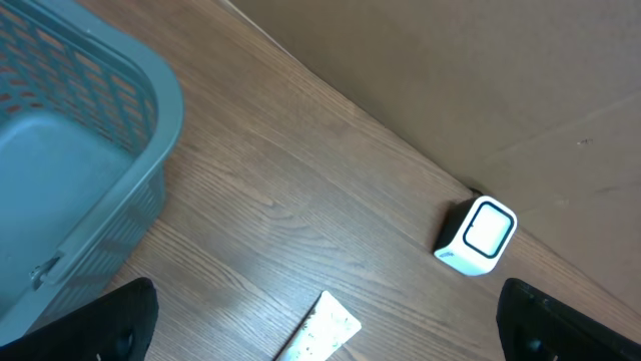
From the current fingertip position, the grey plastic basket seen at (90, 88) is reached by moving 239 millimetres to the left, 12 millimetres up and 268 millimetres forward.
